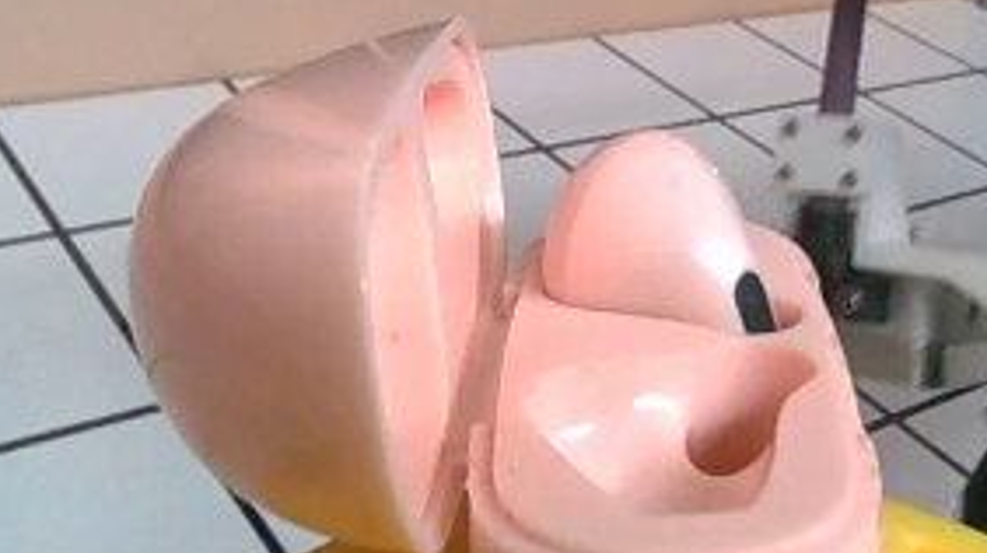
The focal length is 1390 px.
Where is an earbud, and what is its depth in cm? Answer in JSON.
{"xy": [645, 236], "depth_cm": 8.5}
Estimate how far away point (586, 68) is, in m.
0.68
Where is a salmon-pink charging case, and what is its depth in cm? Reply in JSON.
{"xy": [652, 446], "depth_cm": 7.4}
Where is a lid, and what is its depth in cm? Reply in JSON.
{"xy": [320, 260], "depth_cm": 6.1}
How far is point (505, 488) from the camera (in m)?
0.07
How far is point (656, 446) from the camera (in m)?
0.07
